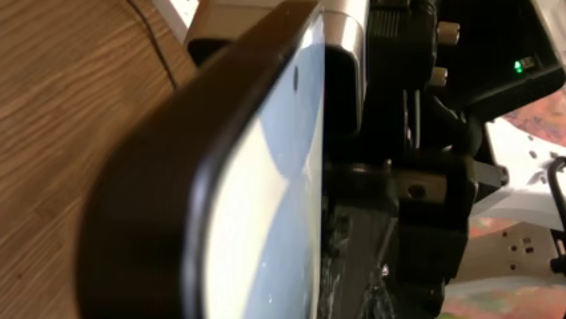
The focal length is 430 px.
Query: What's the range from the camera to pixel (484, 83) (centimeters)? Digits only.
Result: 18.6
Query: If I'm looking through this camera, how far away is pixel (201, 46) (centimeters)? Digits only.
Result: 10.5
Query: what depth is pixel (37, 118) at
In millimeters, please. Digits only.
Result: 372
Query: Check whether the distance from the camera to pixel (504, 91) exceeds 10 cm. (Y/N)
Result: Y.
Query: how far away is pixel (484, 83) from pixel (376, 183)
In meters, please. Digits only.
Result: 0.082
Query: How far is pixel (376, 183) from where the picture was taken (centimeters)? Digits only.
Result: 14.6
